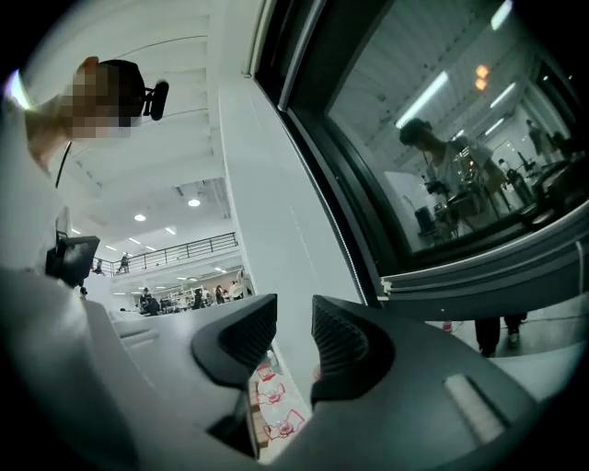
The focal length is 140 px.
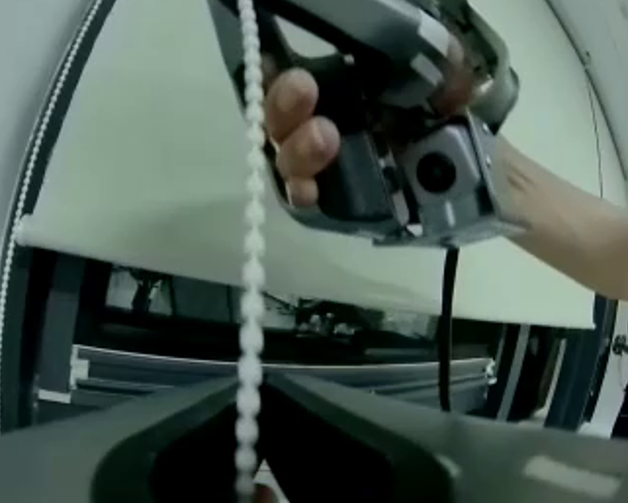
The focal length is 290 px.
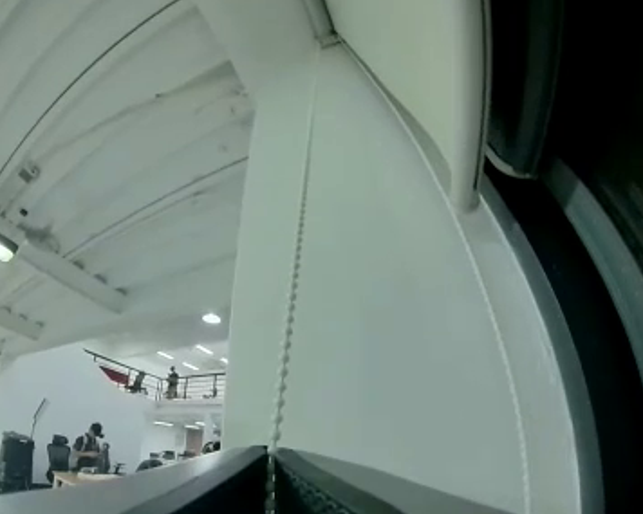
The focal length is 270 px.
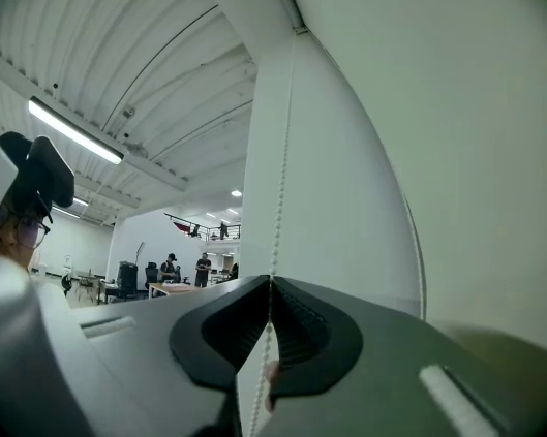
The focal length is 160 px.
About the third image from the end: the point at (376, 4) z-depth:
8.7cm
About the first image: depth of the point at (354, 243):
35.1cm
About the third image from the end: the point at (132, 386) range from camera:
23.0cm
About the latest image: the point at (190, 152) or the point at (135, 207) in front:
the point at (190, 152)
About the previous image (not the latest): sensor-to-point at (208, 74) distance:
90.0cm
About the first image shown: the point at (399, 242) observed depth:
26.3cm
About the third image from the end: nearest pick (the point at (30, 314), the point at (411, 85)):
the point at (411, 85)
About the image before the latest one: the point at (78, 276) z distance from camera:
152.8cm
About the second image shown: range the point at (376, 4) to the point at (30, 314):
30.1cm
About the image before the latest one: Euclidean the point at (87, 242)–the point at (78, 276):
35.6cm
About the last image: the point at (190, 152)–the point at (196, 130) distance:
35.4cm
